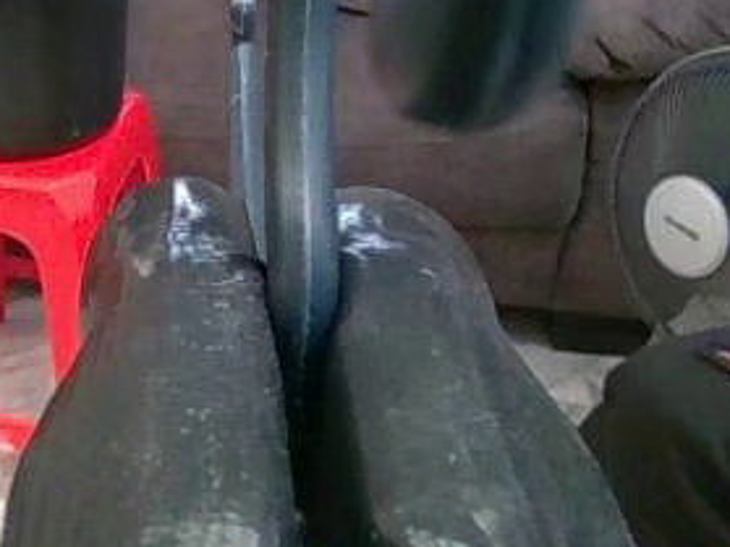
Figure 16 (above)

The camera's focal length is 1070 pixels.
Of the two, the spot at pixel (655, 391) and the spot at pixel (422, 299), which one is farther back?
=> It's the spot at pixel (655, 391).
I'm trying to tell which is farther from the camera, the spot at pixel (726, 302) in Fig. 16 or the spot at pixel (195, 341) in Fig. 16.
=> The more distant is the spot at pixel (726, 302) in Fig. 16.
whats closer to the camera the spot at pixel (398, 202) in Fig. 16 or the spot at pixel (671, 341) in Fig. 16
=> The closer one is the spot at pixel (398, 202) in Fig. 16.
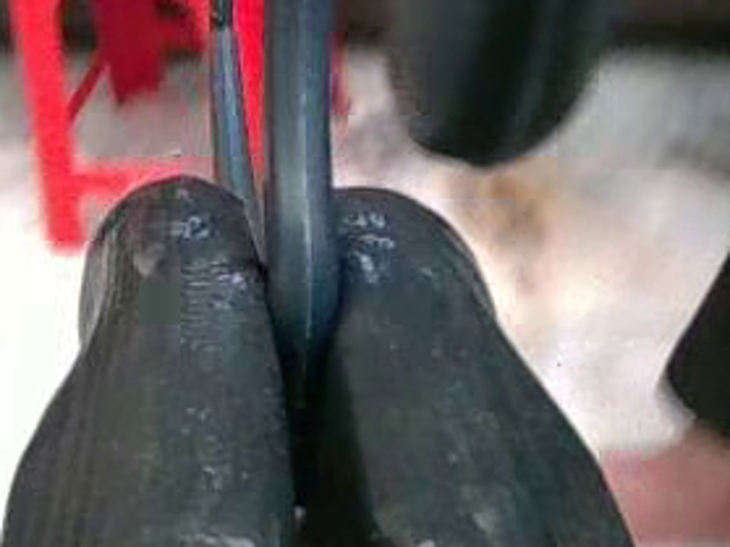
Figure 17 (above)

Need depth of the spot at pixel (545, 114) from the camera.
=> 8.7 centimetres from the camera.
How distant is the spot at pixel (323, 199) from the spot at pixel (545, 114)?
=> Looks like 2.0 centimetres.
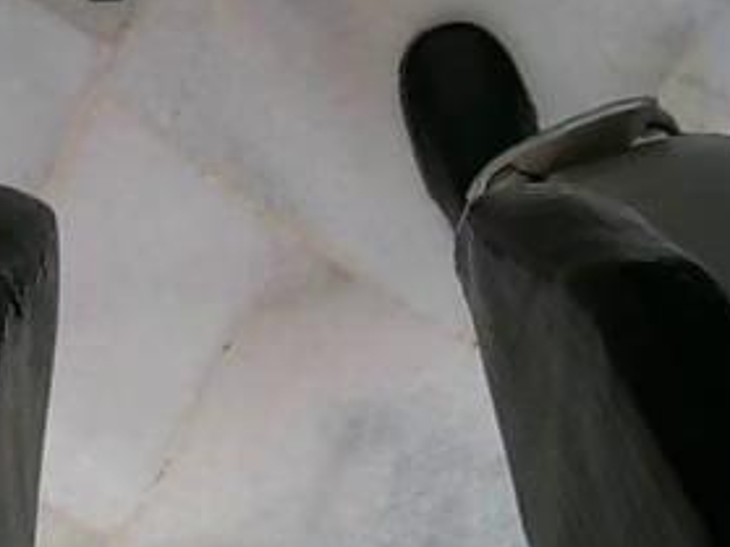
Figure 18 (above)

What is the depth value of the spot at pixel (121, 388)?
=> Around 68.4 centimetres.
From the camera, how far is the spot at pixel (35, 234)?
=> 8.8 centimetres or so.
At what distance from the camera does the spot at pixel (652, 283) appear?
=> 7.7 centimetres or so.
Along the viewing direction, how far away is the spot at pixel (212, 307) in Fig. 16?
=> That's 7.3 centimetres.
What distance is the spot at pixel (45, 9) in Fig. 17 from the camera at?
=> About 106.3 centimetres.
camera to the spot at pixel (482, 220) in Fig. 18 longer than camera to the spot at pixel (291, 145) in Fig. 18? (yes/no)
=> No
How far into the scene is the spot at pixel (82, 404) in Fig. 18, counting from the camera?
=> The depth is 68.7 centimetres.
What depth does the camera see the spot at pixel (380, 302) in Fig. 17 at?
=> Roughly 7.6 centimetres from the viewpoint.
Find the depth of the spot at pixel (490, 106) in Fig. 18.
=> It's 61.6 centimetres away.
